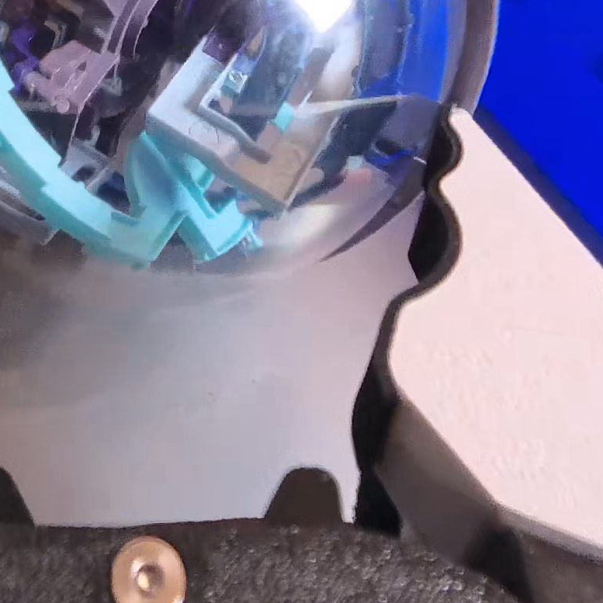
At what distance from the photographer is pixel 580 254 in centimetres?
9.9

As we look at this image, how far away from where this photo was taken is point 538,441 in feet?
0.251

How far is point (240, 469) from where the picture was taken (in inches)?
7.76

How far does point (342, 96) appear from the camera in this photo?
0.392 feet

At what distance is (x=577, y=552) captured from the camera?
70mm

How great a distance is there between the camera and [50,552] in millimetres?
54

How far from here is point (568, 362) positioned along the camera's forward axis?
8.5 centimetres

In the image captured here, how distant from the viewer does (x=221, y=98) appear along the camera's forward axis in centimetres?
11.0
